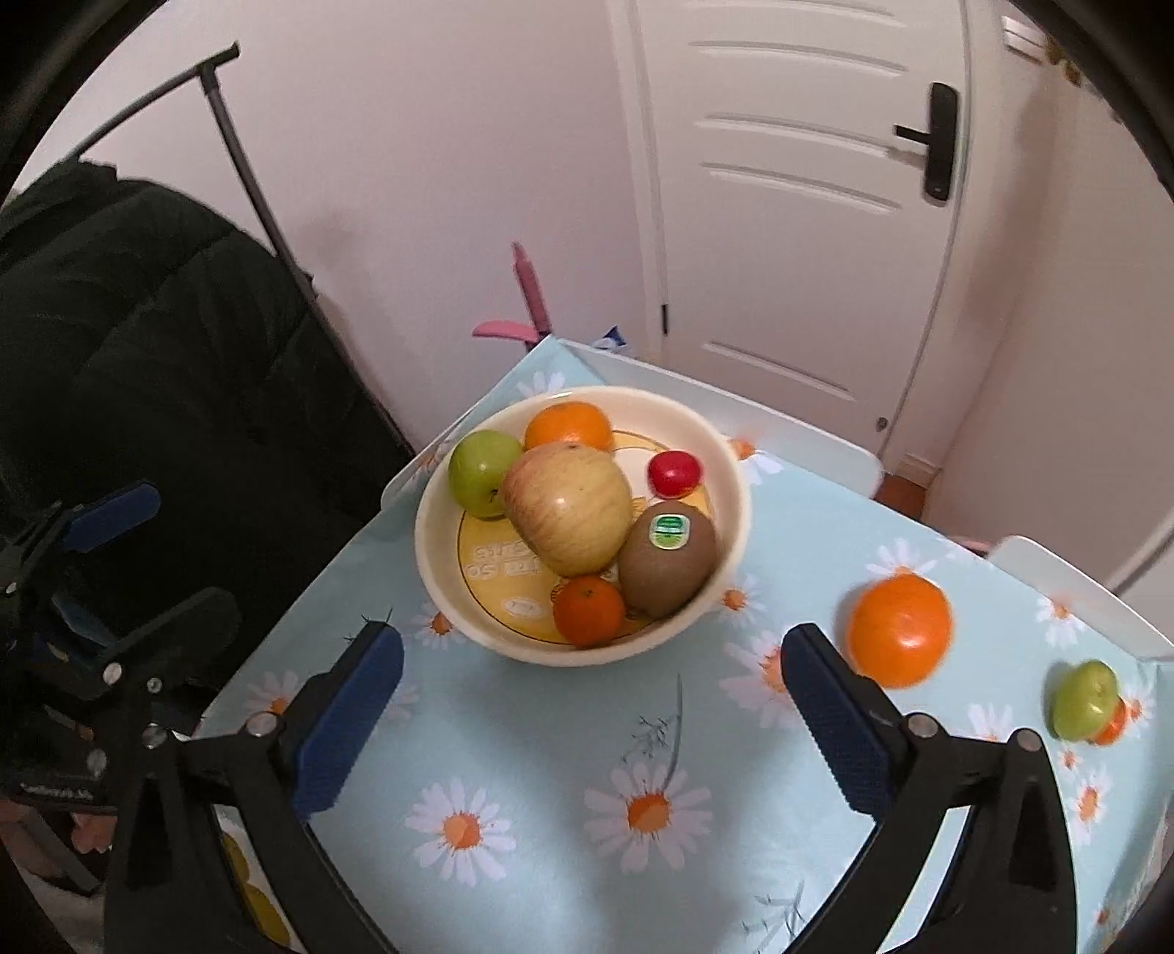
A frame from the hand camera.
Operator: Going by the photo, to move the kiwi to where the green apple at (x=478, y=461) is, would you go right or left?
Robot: left
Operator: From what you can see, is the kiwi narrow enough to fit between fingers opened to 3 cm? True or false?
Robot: false
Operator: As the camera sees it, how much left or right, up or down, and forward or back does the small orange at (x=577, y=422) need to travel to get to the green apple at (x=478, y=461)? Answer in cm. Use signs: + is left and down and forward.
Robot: 5.8, 2.6, -1.5
